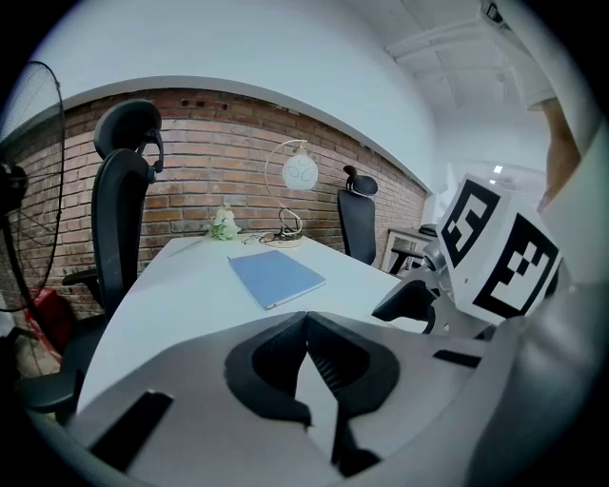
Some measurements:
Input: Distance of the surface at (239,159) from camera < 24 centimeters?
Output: no
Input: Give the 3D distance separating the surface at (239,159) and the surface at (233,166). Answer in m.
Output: 0.048 meters
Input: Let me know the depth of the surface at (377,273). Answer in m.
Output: 0.381 meters
